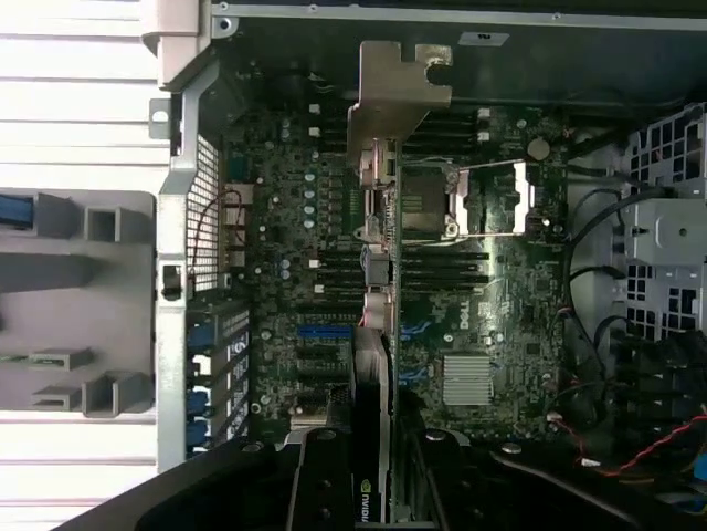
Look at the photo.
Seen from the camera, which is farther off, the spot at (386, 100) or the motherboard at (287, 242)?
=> The motherboard at (287, 242)
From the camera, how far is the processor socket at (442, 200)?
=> Roughly 0.391 meters
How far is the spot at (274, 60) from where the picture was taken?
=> Roughly 0.309 meters
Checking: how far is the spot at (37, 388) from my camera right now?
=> Roughly 0.404 meters
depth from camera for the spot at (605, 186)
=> Roughly 0.408 meters
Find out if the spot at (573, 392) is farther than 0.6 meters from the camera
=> No
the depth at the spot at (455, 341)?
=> Roughly 0.396 meters
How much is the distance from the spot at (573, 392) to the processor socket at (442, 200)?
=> Roughly 0.212 meters
